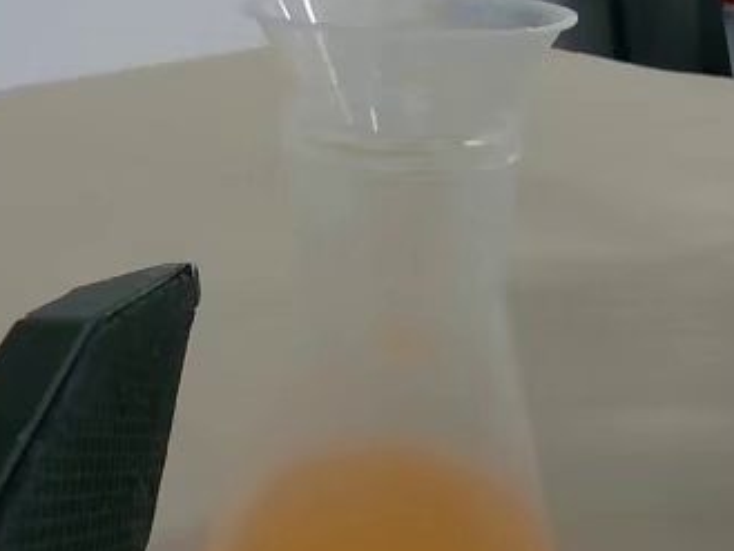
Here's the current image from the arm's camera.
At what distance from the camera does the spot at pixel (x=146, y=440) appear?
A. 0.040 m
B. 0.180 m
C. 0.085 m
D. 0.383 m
C
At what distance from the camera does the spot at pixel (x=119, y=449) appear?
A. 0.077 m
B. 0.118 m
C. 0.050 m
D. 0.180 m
A
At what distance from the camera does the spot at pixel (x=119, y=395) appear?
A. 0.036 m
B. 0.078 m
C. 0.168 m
B
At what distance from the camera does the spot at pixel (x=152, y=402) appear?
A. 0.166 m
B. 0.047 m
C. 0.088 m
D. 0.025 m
C
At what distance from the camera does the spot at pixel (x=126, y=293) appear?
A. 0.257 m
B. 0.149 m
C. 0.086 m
C
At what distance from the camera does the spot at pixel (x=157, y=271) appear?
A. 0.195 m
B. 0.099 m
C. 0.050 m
B
